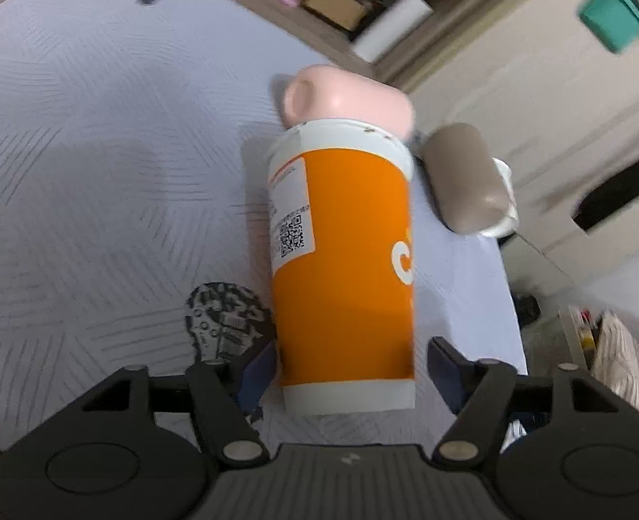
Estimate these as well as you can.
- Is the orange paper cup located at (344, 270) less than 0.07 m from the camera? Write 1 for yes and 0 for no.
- 0
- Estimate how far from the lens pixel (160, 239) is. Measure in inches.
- 6.6 in.
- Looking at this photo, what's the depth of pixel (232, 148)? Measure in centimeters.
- 22.5 cm.
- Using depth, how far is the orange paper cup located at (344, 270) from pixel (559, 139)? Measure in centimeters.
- 77.9 cm.
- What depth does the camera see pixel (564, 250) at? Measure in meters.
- 1.023 m.
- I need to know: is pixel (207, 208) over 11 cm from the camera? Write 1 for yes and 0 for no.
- 1
